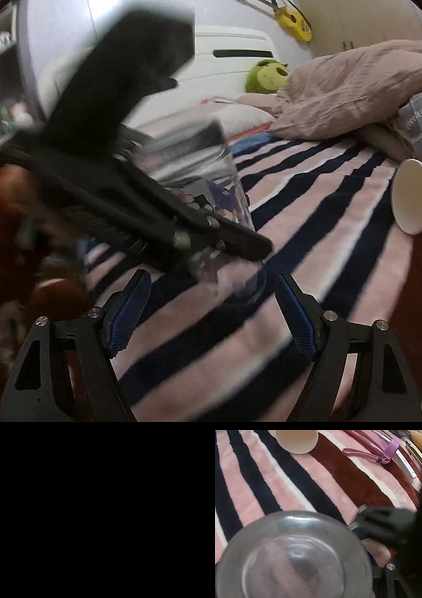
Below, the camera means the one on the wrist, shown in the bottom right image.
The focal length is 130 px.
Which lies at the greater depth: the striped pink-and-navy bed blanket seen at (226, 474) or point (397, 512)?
the striped pink-and-navy bed blanket seen at (226, 474)

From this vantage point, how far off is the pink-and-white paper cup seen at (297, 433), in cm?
20.8 cm

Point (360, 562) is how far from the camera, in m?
0.075 m

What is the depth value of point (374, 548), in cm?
19.9 cm

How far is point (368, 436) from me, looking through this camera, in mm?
290 mm

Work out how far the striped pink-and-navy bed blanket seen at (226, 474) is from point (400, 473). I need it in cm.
40.2 cm

